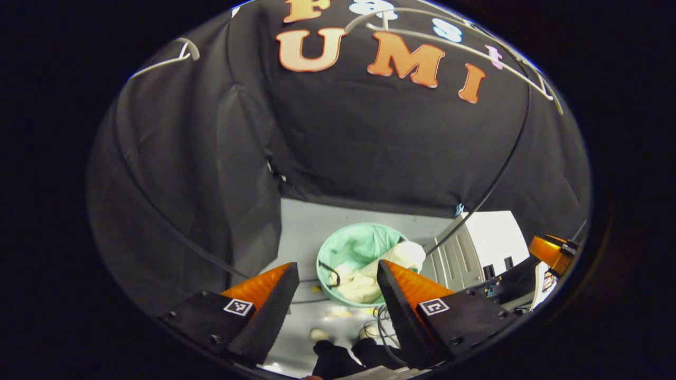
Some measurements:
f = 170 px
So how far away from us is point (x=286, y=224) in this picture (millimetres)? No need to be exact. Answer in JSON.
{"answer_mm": 1249}
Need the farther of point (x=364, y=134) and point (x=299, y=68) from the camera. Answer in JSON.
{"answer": "point (x=364, y=134)"}
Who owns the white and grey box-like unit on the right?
The photo doesn't show who owns it, so I can't tell.
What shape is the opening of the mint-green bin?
The bin's opening is round.
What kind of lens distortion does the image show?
Strong fisheye curving
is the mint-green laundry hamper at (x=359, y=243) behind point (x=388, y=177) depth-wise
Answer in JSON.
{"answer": false}
